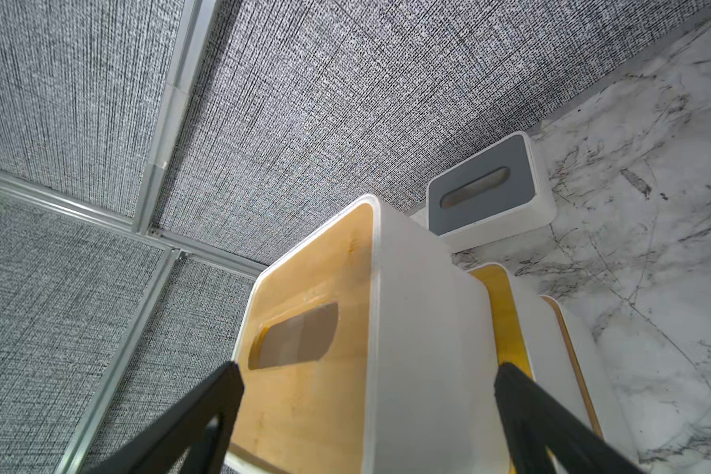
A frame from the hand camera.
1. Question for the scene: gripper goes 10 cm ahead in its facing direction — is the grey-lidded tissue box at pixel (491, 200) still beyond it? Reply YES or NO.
YES
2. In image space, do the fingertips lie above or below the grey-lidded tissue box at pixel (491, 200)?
below
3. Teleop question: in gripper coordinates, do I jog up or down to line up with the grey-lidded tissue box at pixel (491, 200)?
down
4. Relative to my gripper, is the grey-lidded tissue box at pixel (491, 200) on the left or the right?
right
